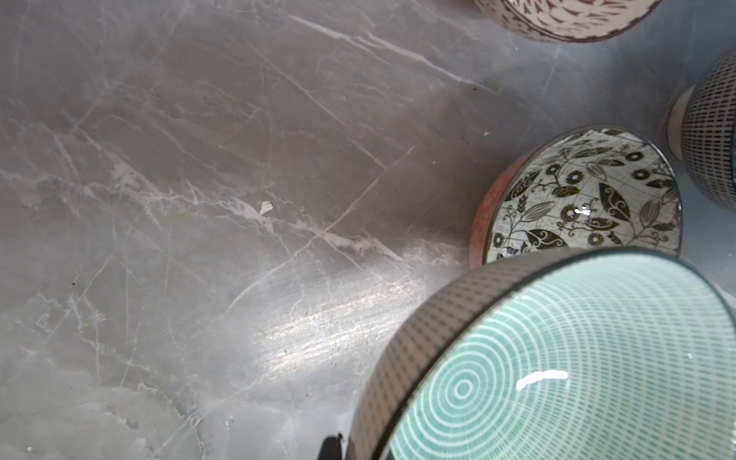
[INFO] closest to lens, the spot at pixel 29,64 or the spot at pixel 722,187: The spot at pixel 29,64.
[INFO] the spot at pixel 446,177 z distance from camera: 22 cm.
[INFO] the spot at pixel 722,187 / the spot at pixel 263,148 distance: 25 cm.
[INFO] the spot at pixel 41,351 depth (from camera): 18 cm.
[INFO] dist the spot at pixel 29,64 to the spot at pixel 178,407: 18 cm.
